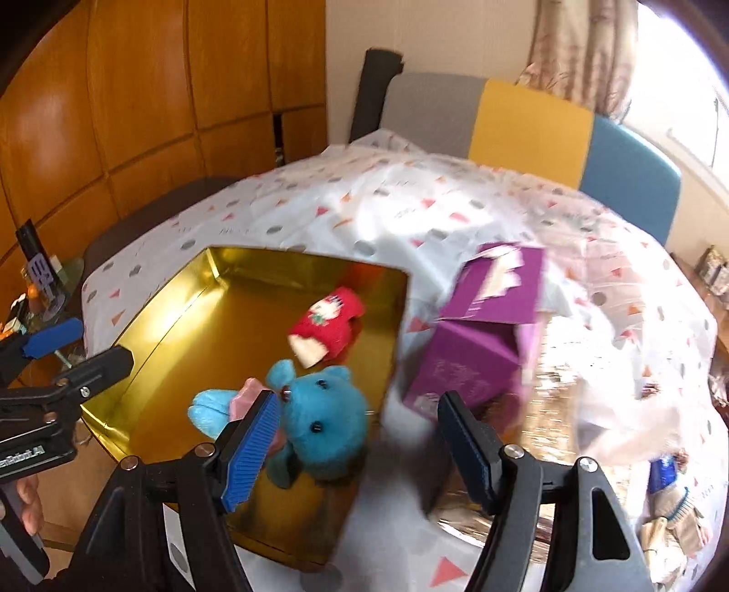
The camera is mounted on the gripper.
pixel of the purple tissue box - 479,337
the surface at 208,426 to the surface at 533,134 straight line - 102.6cm.
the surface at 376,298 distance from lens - 32.2cm.
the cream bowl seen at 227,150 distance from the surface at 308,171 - Not found.
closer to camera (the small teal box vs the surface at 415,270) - Not in this picture.
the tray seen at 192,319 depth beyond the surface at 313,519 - 14.3cm.
